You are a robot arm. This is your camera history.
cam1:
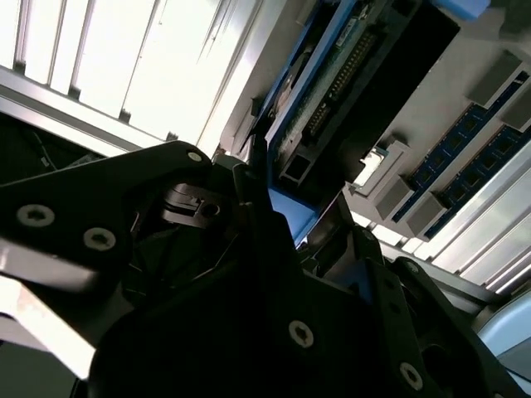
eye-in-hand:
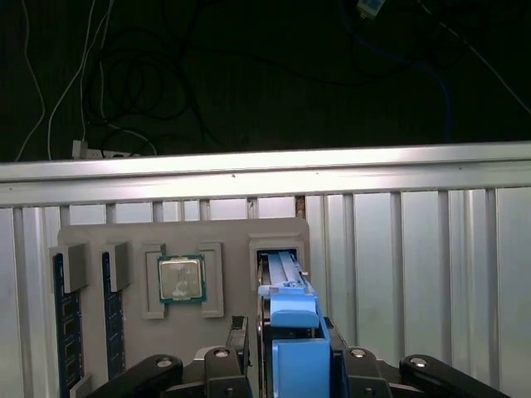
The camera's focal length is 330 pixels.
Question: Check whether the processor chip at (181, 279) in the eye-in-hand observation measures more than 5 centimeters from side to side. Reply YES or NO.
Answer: NO

